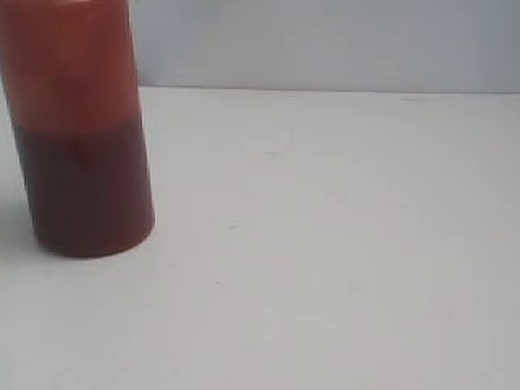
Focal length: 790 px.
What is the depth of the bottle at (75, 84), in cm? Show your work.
Physical span ≈ 6.9 cm
Opposite edges: (7, 100), (134, 71)
Apparent span = √((134 − 7)² + (100 − 71)²) = 130 px
Depth = focal length × physical span ÷ apparent span = 790 × 6.9 ÷ 130 = 41.9 cm
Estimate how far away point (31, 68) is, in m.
0.416
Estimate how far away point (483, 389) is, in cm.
39.7
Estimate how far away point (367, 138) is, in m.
0.641
